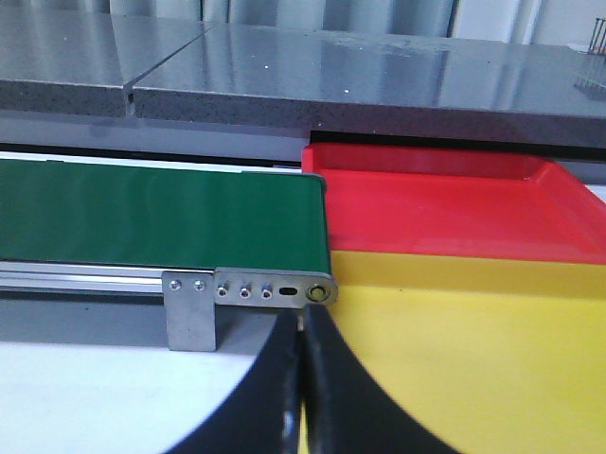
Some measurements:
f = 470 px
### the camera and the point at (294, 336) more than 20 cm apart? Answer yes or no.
No.

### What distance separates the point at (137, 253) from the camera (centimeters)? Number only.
31.2

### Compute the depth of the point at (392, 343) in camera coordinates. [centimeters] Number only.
34.5

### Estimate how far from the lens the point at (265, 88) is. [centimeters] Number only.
59.3

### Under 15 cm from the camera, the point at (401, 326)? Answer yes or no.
No.

